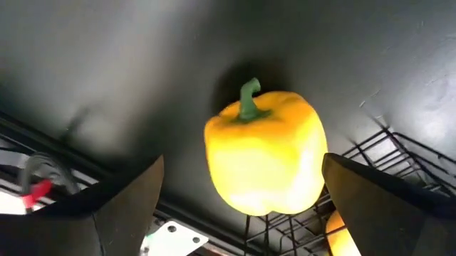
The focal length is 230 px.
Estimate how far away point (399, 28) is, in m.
0.15
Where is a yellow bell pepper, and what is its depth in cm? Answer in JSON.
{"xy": [265, 139], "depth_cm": 13.0}
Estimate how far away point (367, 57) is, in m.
0.16
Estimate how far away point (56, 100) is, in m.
0.18
